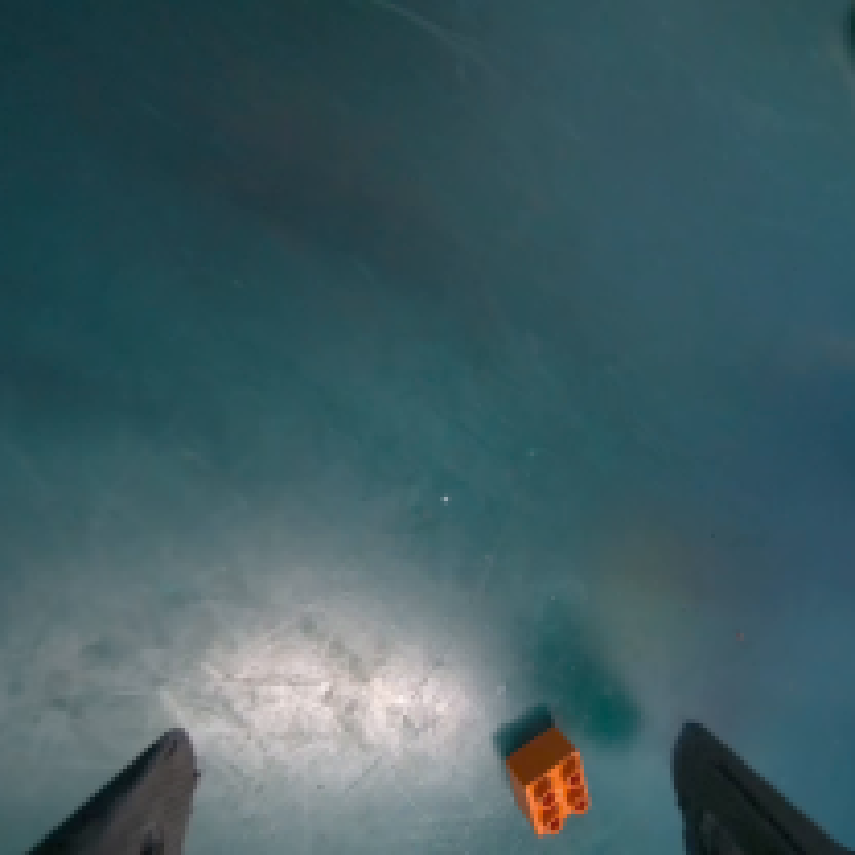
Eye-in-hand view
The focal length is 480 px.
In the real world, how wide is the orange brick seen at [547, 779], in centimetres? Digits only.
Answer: 4
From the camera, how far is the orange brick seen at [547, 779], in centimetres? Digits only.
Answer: 23
